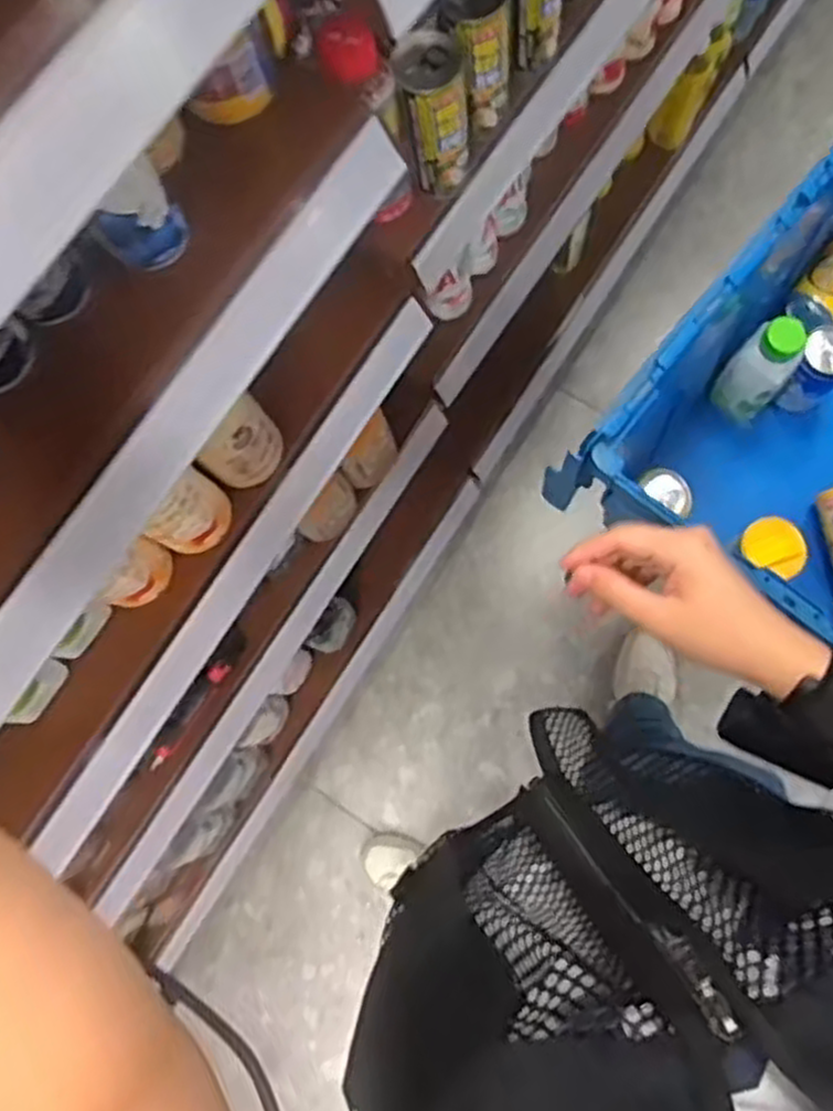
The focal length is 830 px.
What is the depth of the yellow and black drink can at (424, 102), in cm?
65.9
